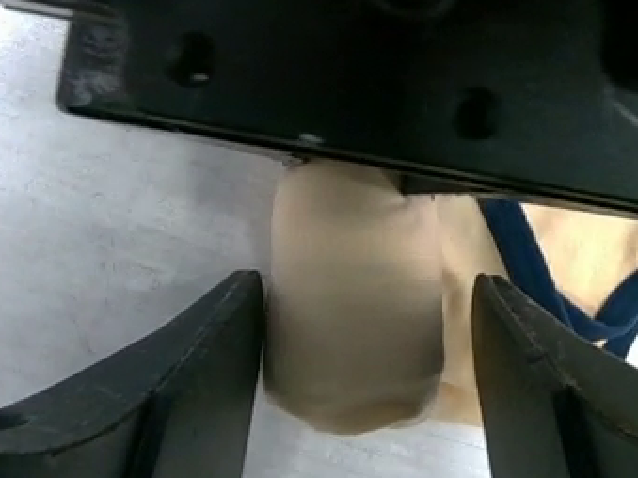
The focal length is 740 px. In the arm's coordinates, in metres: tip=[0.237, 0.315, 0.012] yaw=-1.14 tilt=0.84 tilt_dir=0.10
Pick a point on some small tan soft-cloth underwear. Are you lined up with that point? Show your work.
Small tan soft-cloth underwear: at (377, 268)
Spot straight below the gripper: (348, 260)
Gap right in the image ≈ 0.001 m
Gap up in the image ≈ 0.000 m
Image right, in the arm's axes = (cos(yaw), sin(yaw)) = (cos(-1.14), sin(-1.14)) = (0.418, -0.909)
Image up, in the arm's axes = (-sin(yaw), cos(yaw)) = (0.909, 0.418)
Move = gap right · image right + gap up · image up = 0.001 · (0.418, -0.909) + 0.000 · (0.909, 0.418) = (0.000, -0.001) m
Goal = tip + move = (0.237, 0.315) + (0.000, -0.001) = (0.237, 0.314) m
Distance to move = √(0.000² + (-0.001)²) = 0.001 m
Lined up (within 0.02 m)? 0.001 < 0.02, so yes
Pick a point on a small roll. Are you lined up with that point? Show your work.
Small roll: at (352, 362)
Spot straight below the gripper: (348, 260)
Gap right in the image ≈ -0.003 m
Gap up in the image ≈ -0.018 m
Image right, in the arm's axes = (cos(yaw), sin(yaw)) = (cos(-1.14), sin(-1.14)) = (0.418, -0.909)
Image up, in the arm's axes = (-sin(yaw), cos(yaw)) = (0.909, 0.418)
Move = gap right · image right + gap up · image up = -0.003 · (0.418, -0.909) + (-0.018) · (0.909, 0.418) = (-0.018, -0.005) m
Goal = tip + move = (0.237, 0.315) + (-0.018, -0.005) = (0.219, 0.310) m
Distance to move = √((-0.018)² + (-0.005)²) = 0.019 m
Lined up (within 0.02 m)? 0.019 < 0.02, so yes
